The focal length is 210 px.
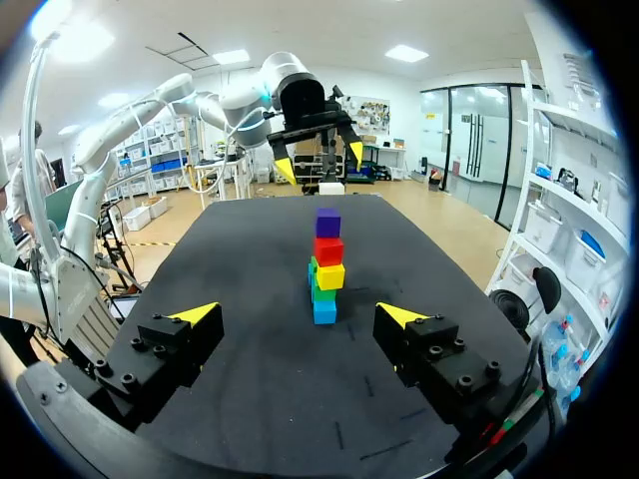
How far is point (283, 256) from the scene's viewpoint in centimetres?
44.5

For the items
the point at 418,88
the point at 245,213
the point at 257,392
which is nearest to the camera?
the point at 257,392

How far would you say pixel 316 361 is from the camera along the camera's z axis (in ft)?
0.752

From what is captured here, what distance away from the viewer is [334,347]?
24.8 cm

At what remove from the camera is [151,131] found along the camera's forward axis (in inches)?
128.76

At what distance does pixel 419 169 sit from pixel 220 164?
4612 mm

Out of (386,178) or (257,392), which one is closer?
(257,392)

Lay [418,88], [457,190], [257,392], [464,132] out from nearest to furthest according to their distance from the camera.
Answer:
[257,392]
[464,132]
[457,190]
[418,88]

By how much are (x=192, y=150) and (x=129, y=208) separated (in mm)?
1725

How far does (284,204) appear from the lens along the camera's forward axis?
732 millimetres

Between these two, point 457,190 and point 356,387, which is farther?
point 457,190

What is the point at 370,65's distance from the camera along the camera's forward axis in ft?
10.522

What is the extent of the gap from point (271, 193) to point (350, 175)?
1.663 meters

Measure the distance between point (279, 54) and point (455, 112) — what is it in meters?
4.523

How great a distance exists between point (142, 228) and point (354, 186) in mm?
3662

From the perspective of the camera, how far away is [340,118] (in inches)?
11.28

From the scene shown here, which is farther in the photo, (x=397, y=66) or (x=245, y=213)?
(x=397, y=66)

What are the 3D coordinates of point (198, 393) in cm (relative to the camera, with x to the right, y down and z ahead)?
(-12.8, 19.3, 17.1)

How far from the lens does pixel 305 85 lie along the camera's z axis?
0.807 ft

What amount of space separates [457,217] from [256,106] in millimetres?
3260

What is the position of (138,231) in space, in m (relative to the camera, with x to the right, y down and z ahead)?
(-2.306, -0.020, 2.232)

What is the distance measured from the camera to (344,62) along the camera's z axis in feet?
10.467

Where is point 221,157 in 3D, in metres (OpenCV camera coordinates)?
(-0.982, -0.873, 2.200)
